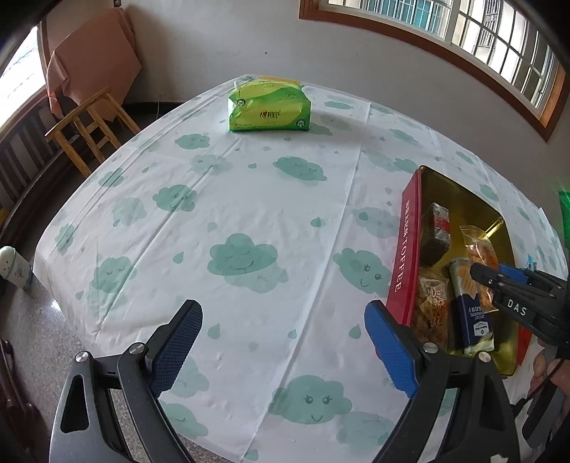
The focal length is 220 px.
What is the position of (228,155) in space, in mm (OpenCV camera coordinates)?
(-79, -123, 289)

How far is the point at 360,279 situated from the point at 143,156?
368 millimetres

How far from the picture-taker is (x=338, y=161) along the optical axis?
295 mm

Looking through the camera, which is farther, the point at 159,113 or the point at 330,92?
the point at 159,113

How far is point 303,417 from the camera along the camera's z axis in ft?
0.44

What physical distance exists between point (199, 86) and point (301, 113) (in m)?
1.49

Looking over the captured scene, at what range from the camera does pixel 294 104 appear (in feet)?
0.97

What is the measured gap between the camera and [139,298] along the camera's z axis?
0.18 metres

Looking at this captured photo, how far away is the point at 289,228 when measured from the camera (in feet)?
0.75

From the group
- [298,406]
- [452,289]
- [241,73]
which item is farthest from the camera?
[241,73]

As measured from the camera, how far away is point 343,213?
0.24 metres

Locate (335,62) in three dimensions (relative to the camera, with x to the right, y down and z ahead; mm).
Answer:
(273, -938, 841)

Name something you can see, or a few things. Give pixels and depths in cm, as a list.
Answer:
- green tissue pack (269,110): 29.8 cm
- tin (402,260): 19.1 cm

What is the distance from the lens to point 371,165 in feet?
0.98

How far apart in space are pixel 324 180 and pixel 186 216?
174 mm

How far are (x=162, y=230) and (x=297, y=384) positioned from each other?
0.20m

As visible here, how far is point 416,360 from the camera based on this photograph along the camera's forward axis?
0.06 m

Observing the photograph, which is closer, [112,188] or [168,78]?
[112,188]
